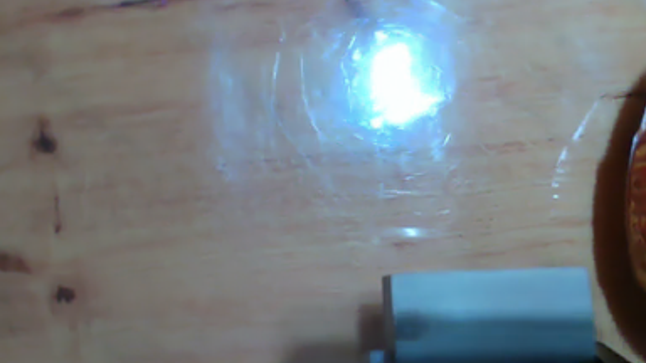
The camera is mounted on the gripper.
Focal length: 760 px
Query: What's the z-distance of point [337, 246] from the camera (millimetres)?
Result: Approximately 363 millimetres
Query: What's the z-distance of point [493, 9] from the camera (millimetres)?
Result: Approximately 364 millimetres
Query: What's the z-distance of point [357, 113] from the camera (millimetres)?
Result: Approximately 365 millimetres
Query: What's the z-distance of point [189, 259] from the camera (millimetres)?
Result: Approximately 366 millimetres
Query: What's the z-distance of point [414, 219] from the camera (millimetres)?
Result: Approximately 362 millimetres
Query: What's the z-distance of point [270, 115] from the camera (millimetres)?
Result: Approximately 366 millimetres
